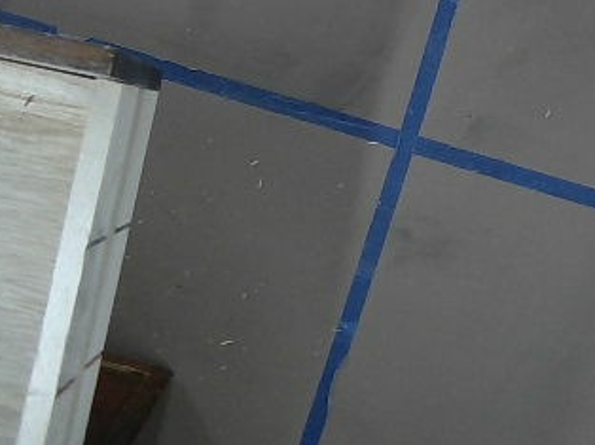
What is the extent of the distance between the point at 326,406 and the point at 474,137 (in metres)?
0.164

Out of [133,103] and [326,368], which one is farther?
[326,368]

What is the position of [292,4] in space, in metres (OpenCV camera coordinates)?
(-0.003, -0.111, 0.444)

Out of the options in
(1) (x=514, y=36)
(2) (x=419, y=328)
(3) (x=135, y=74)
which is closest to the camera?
(3) (x=135, y=74)

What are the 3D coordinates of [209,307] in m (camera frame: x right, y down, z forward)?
(-0.046, 0.045, 0.474)

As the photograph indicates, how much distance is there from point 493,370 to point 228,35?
0.225 meters

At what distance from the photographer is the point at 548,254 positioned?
1.503 ft

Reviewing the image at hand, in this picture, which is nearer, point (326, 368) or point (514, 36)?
point (514, 36)

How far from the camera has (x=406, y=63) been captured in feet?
1.462

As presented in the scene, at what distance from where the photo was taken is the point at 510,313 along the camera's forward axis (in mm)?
465

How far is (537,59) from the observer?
1.447ft

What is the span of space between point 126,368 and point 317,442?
4.29 inches

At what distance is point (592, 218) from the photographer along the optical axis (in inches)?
17.85

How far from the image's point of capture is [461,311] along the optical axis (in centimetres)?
46.6

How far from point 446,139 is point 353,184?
0.054m

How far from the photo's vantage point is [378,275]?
0.466 meters

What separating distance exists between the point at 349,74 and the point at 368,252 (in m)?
0.094

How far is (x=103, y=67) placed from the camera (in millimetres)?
276

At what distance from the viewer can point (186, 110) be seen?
1.499 ft

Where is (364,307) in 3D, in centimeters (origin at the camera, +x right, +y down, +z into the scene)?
(3.6, 4.5, 46.9)

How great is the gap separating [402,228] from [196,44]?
0.470 ft

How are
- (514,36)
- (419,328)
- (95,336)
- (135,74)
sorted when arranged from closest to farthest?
(135,74), (95,336), (514,36), (419,328)

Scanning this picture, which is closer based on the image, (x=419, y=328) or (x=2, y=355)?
(x=2, y=355)
